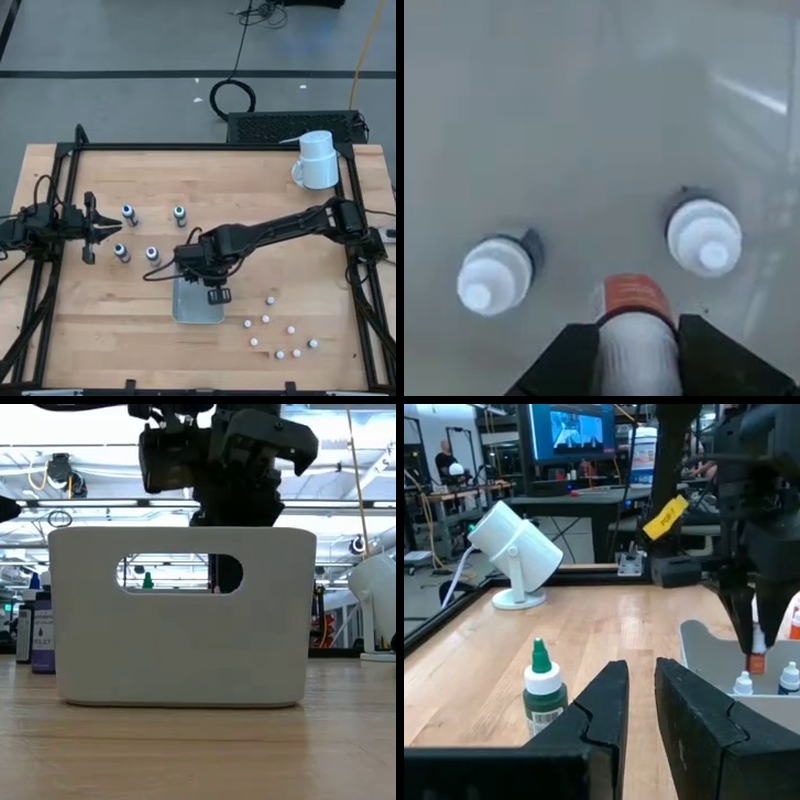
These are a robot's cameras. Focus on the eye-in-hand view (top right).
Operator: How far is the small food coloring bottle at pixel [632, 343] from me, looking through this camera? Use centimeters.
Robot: Roughly 9.5 cm.
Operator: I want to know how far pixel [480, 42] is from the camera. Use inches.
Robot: It's about 6.5 in away.
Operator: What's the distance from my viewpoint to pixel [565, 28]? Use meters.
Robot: 0.163 m.
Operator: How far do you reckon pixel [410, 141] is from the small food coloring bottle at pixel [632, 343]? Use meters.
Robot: Straight line: 0.106 m.
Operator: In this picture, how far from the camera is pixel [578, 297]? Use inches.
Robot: Pixel [578, 297] sits about 6.7 in away.
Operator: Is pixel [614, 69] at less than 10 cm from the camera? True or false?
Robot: false
